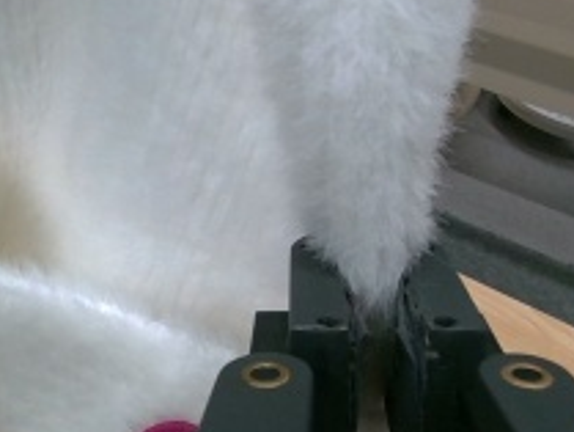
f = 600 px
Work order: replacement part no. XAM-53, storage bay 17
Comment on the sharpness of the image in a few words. Somewhat soft and low-resolution
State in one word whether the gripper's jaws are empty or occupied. Occupied
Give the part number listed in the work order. XAM-53
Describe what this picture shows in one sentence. A dark gripper holds a pinched fold of fluffy white fabric, with more white fur filling the left side and a bit of light wood and grey surfaces at the right.
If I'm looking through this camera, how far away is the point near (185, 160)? 146 millimetres
